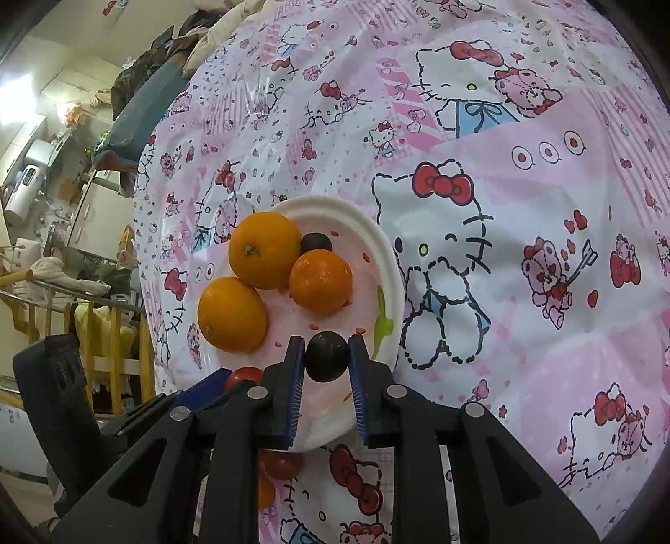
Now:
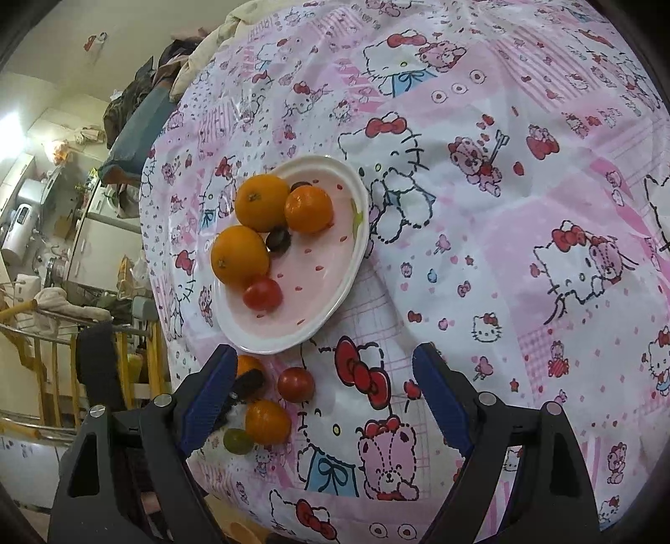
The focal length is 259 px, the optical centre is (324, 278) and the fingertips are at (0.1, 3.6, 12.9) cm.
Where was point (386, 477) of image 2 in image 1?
out of view
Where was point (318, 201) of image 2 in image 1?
[334, 280]
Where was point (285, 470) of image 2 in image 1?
[268, 528]
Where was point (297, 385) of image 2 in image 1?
[284, 465]
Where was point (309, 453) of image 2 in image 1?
[293, 525]
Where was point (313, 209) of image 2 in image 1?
[327, 290]
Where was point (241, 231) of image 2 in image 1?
[233, 287]
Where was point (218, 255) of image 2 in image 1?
[205, 318]
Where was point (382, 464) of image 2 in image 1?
out of view
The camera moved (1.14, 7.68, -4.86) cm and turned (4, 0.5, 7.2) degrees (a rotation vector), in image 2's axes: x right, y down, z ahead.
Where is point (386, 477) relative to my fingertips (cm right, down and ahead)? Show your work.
In image 1: out of view, so can't triangulate
Estimated depth ~ 13.0 cm
Right of the camera ~ 4.1 cm
Down from the camera ~ 13.1 cm
Offset = (right, down, depth) - fingertips = (4.1, 13.1, 13.0) - (0.1, 3.6, 12.9) = (4.0, 9.5, 0.1) cm
Would closing now pinch that exact spot? no
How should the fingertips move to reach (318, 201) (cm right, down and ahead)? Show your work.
In image 1: (334, 280)
Lens distortion: small
Corrected for the turn = (334, 280) rotated by (-4, -0.5, -7.2) degrees = (333, 297)
Disparity in y = 297 - 201 = 96 px
Pixels from centre = 297 - 278 = 19 px
Depth = (focal length * move down - pixels from centre * move ahead) / disparity = (259 * 7.68 - 19 * (-4.86)) / 96 = (1989.12 - (-92.34)) / 96 = 2081.46 / 96 = 21.7 cm
Right of the camera ~ -0.6 cm
Down from the camera ~ -6.7 cm
Offset = (right, down, depth) - fingertips = (-0.6, -6.7, 21.7) - (0.1, 3.6, 12.9) = (-0.7, -10.3, 8.8) cm
Would closing now pinch that exact spot? no
